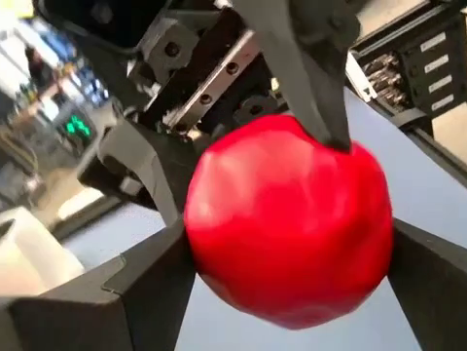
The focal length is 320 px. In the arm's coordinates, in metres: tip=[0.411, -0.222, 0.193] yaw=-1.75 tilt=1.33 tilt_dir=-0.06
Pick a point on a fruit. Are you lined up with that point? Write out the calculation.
Fruit: pixel (207, 244)
Going straight down, the gripper lands at: (287, 233)
Error right in the image ≈ -0.015 m
Error up in the image ≈ -0.018 m
Image right, in the arm's axes = (cos(yaw), sin(yaw)) = (cos(-1.75), sin(-1.75)) = (-0.178, -0.984)
Image up, in the arm's axes = (-sin(yaw), cos(yaw)) = (0.984, -0.178)
Move = error right × image right + error up × image up = -0.015 × (-0.178, -0.984) + (-0.018) × (0.984, -0.178) = (-0.015, 0.018) m
New position = tip + move = (0.411, -0.222) + (-0.015, 0.018) = (0.396, -0.204) m
Distance to move = √((-0.015)² + 0.018²) = 0.023 m
Lined up (within 0.02 m)? 0.023 ≥ 0.02, so no
